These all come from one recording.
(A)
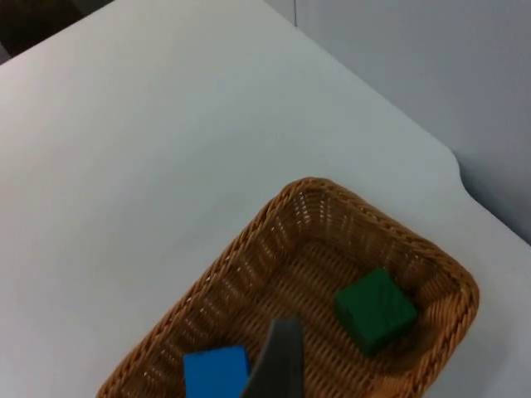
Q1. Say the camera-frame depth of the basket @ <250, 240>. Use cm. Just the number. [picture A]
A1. 45.0

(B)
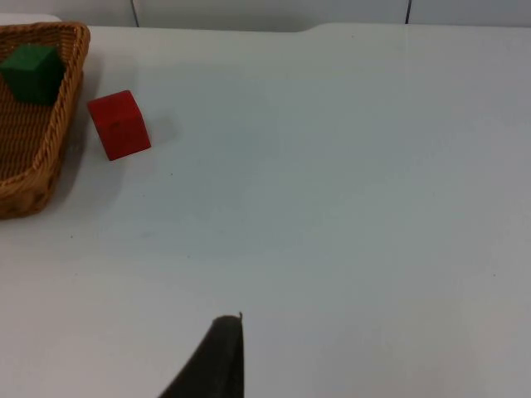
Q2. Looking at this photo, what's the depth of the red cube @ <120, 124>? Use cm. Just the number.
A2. 53.5

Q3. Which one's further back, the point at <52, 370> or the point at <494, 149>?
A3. point at <494, 149>

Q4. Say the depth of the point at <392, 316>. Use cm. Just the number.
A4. 42.7

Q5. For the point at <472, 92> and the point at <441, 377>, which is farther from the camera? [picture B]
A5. point at <472, 92>

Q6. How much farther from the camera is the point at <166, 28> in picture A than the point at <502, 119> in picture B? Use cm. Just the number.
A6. 9.7

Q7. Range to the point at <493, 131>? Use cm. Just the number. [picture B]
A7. 56.8

